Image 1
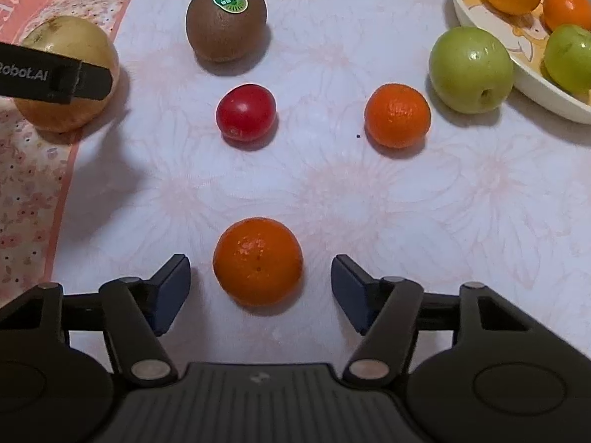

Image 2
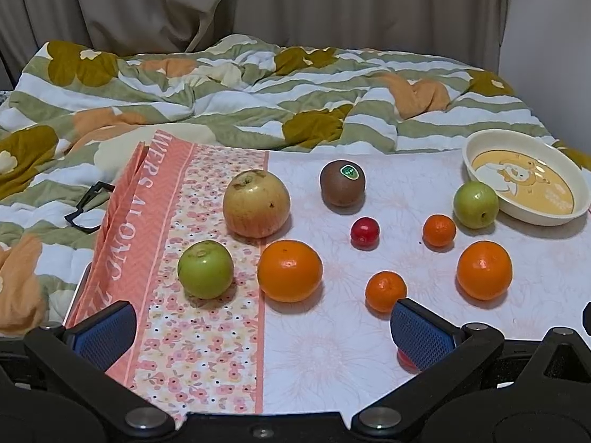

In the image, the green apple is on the left.
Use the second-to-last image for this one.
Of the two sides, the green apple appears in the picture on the right.
